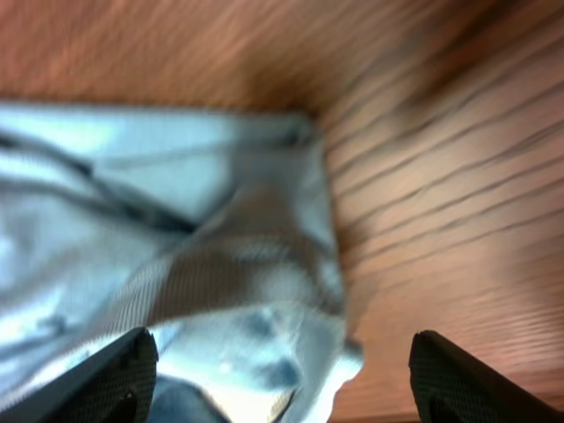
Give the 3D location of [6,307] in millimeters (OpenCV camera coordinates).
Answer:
(-106, 37, 145)

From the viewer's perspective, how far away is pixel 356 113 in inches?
4.48

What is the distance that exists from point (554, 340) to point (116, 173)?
0.618 ft

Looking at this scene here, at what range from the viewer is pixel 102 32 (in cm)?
11.4

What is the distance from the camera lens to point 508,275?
0.462 feet

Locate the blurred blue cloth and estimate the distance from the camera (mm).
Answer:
[133,259], 143 mm

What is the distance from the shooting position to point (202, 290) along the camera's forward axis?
0.373 ft

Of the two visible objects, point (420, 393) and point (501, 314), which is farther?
point (501, 314)

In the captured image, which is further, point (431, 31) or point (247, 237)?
point (247, 237)

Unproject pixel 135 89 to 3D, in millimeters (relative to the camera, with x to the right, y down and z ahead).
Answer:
(-48, -40, 124)

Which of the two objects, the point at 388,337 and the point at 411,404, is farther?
the point at 411,404

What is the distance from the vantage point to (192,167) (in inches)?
5.34

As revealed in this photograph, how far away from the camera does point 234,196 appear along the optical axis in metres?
0.13

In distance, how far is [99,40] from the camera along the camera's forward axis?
11.6cm

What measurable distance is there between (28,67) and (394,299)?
163 mm

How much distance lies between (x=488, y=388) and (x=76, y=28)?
139mm

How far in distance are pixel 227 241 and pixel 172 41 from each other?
0.203 feet

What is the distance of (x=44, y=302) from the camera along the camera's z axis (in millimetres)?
144
